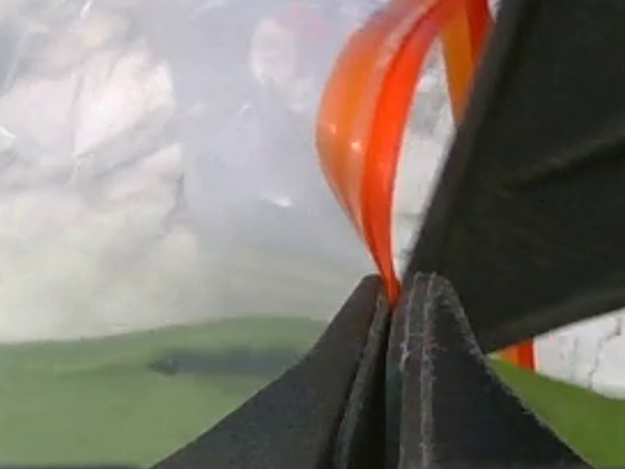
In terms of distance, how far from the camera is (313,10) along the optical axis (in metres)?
0.421

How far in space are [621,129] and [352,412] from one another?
66mm

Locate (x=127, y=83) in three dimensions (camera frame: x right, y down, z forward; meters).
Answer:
(-0.071, -0.060, 0.402)

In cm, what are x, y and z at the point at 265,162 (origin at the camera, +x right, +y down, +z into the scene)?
(-1.7, -2.8, 39.2)

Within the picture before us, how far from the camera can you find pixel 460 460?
81 millimetres

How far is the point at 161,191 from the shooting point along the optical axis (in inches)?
15.07

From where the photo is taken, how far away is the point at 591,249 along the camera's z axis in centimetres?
14.5

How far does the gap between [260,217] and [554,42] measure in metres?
0.251

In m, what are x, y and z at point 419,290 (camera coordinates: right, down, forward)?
(0.015, 0.008, 0.134)

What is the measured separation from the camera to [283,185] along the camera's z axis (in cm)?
38.8

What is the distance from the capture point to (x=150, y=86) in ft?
1.320

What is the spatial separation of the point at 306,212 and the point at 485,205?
0.237m

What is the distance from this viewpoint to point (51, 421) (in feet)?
1.120

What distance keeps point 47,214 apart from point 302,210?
9.2cm

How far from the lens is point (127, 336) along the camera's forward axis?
358 millimetres

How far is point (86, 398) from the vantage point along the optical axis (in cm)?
34.6
